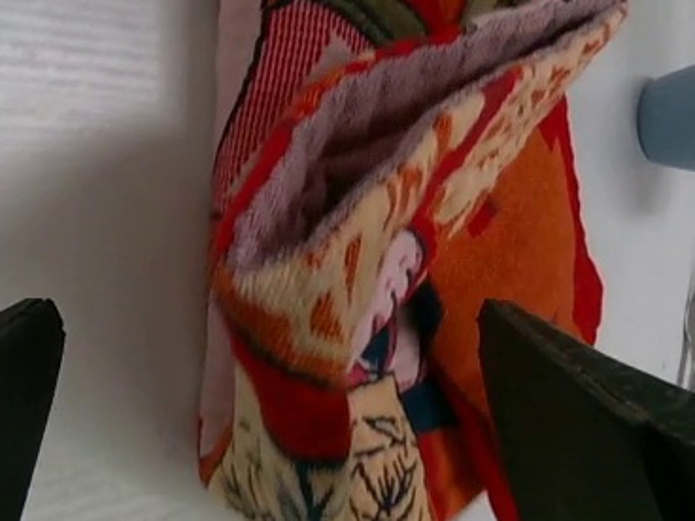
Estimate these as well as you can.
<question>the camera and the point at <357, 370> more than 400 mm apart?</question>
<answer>no</answer>
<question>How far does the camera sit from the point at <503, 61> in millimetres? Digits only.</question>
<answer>197</answer>
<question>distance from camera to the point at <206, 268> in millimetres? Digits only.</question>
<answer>218</answer>
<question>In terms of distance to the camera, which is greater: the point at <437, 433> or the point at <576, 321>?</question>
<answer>point at <576, 321></answer>
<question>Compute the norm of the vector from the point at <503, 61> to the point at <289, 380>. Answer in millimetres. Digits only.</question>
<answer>103</answer>
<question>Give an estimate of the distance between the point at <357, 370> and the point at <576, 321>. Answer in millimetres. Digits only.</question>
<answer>147</answer>
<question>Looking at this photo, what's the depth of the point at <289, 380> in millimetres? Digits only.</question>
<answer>155</answer>
